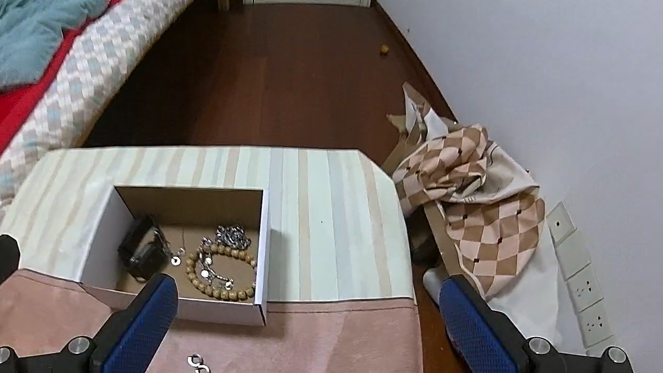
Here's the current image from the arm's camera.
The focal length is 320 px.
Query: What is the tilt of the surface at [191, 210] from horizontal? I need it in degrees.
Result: 87°
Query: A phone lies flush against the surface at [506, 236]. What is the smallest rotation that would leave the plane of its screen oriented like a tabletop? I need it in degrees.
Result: 41°
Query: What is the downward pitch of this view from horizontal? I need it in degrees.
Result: 51°
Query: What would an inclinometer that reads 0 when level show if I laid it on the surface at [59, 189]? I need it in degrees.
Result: 0°
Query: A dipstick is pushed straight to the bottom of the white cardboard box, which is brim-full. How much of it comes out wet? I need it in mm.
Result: 69mm
